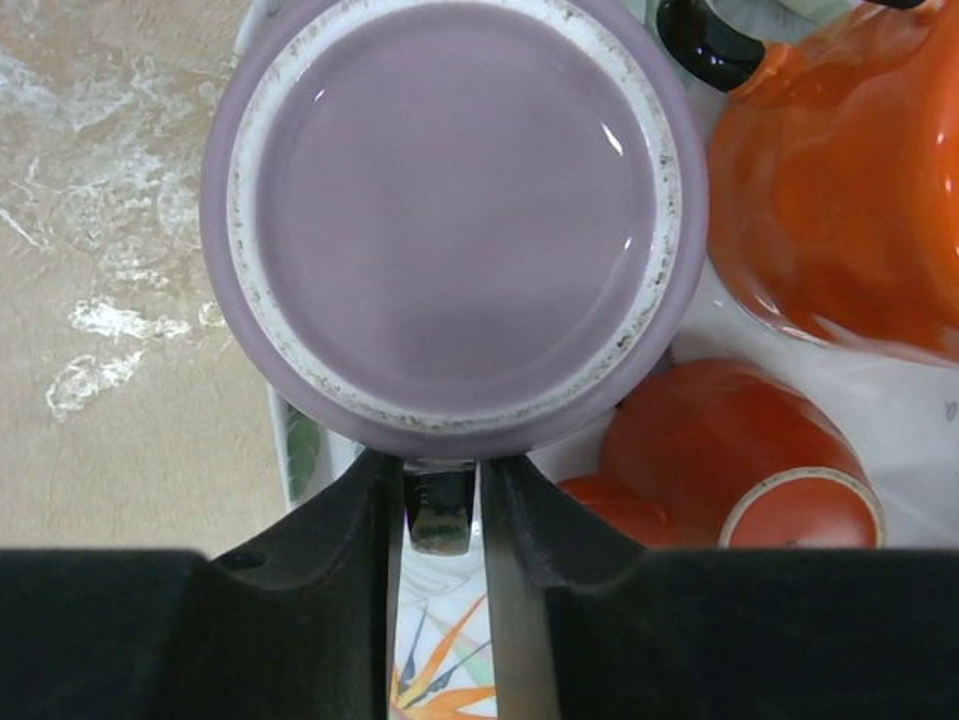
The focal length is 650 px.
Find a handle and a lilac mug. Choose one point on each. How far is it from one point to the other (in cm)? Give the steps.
Handle: pixel (714, 51), depth ≈ 15.9 cm
Lilac mug: pixel (453, 194), depth ≈ 10.1 cm
Offset in the image plane ≈ 8.3 cm
Depth offset = 15.9 - 10.1 = 5.8 cm
Straight-line distance = √(offset in the image plane² + depth offset²) = √(8.3² + 5.8²) = 10.1 cm
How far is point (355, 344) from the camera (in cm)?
10.4
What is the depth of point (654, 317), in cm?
10.1
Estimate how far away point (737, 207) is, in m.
0.16
